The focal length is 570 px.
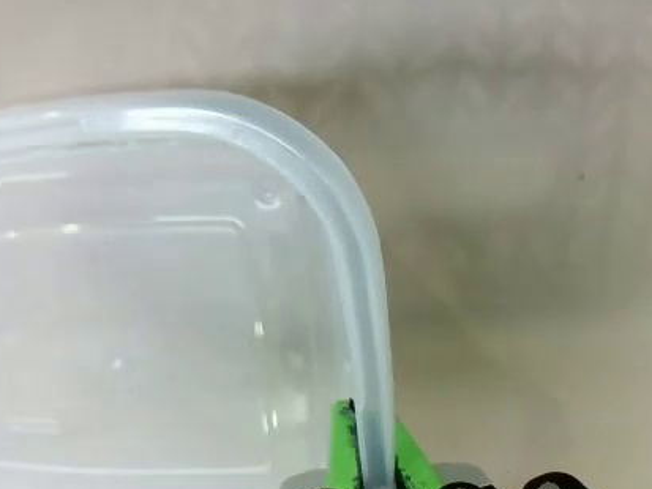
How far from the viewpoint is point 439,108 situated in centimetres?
19.0

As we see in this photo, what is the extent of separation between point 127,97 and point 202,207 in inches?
1.87

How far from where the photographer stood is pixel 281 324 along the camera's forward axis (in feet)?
0.675

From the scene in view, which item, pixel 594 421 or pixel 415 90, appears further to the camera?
pixel 594 421

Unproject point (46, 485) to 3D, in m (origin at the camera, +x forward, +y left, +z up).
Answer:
(0.230, 0.133, -0.109)

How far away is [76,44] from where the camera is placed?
0.618ft

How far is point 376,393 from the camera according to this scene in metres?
0.123

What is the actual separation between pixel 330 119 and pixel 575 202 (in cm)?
9.3

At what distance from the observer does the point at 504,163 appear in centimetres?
19.3

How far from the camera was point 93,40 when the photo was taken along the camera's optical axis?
188 millimetres

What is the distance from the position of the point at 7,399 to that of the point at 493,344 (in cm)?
21.1

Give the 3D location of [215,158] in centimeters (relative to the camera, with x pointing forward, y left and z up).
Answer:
(19.3, 3.8, 3.0)

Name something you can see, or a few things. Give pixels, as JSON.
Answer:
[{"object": "tub", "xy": [355, 298]}]

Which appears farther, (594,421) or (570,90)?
(594,421)

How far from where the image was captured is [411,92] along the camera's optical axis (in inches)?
7.44

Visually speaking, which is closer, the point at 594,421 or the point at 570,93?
the point at 570,93

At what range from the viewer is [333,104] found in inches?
7.54

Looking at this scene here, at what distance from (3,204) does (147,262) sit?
0.067 metres
